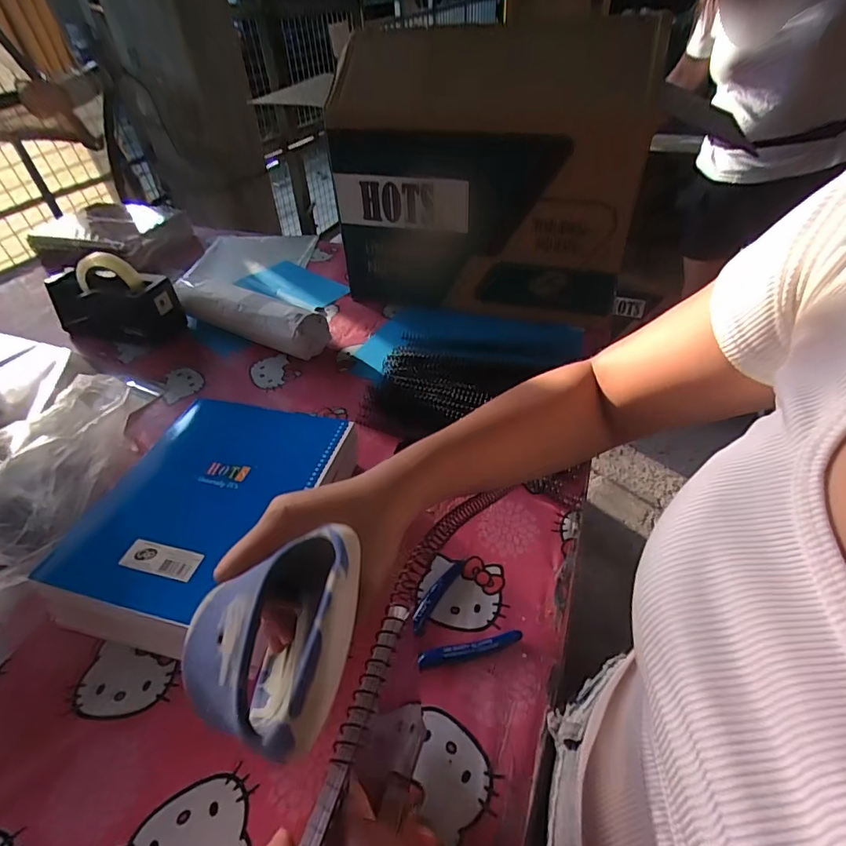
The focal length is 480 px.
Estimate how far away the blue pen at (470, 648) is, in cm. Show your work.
Opposite edges: (417, 662), (521, 638)
True size parallel to the image plane ≈ 9.0 cm
Size in the image = √((521 − 417)² + (662 − 638)²) = 107 px
Distance from the camera = focal length × true size / size in the image = 480 × 9.0 / 107 = 40.4 cm
